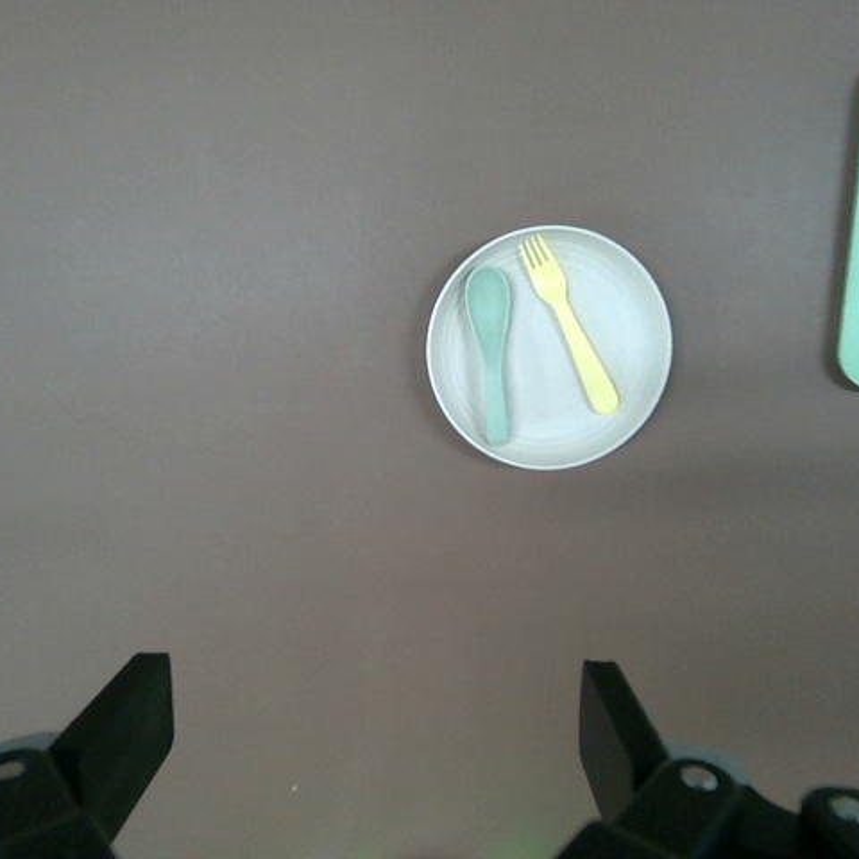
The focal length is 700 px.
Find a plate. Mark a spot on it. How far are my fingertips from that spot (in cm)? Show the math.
Where the fingertips would meet: pixel (377, 699), depth ~ 16.4 cm
Plate: pixel (616, 299), depth ~ 57.7 cm
Forward = object depth - fingertip depth = 57.7 - 16.4 = 41.3 cm
Right of the fingertips ~ 17.3 cm
Down from the fingertips ~ -17.7 cm
Distance = sqrt(forward**2 + right**2 + down**2) = sqrt(41.3**2 + 17.3**2 + (-17.7)**2) = 48.1 cm
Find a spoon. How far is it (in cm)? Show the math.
Position in the image: (489, 290)
Opposite edges: (487, 267), (487, 441)
Span in pixels = 441 - 267 = 174 px
Real span ~ 14.5 cm
Depth = focal length * real span / span in pixels = 700 * 14.5 / 174 = 58.3 cm
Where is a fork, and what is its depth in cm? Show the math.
Position in the image: (544, 269)
Opposite edges: (528, 239), (612, 410)
Span in pixels = sqrt((612 - 528)**2 + (410 - 239)**2) = 191 px
Real span ~ 16.0 cm
Depth = focal length * real span / span in pixels = 700 * 16.0 / 191 = 58.6 cm
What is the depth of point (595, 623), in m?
0.627
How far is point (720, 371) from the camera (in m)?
0.585
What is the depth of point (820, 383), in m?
0.582
